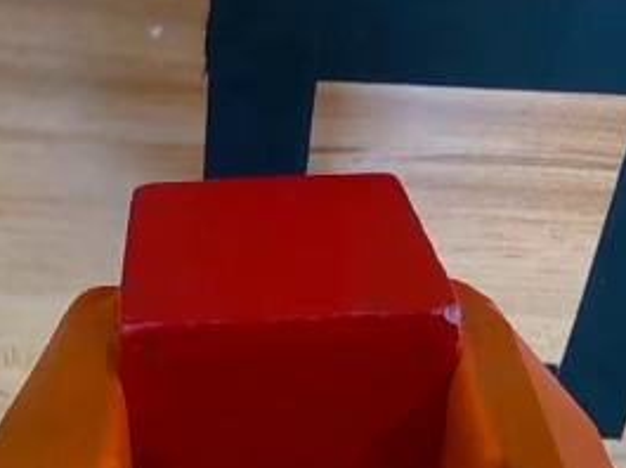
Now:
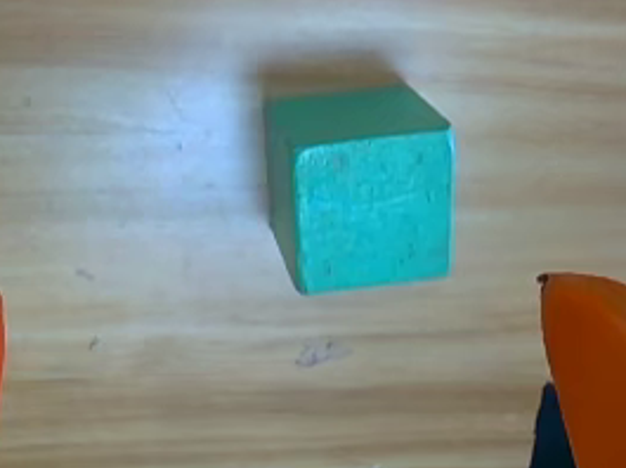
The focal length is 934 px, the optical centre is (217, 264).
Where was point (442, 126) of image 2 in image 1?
out of view
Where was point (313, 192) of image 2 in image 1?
out of view
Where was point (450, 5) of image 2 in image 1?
out of view
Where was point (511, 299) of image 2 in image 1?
out of view
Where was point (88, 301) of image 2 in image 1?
out of view
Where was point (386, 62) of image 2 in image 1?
out of view
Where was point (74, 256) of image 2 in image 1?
out of view
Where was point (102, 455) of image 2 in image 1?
out of view
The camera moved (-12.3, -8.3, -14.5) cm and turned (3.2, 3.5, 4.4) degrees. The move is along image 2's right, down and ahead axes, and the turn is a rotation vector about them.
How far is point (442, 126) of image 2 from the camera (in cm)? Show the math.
In image 1: out of view, so can't triangulate
Depth ~ 22.4 cm
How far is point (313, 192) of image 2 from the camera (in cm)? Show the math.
In image 1: out of view, so can't triangulate
Depth ~ 22.4 cm
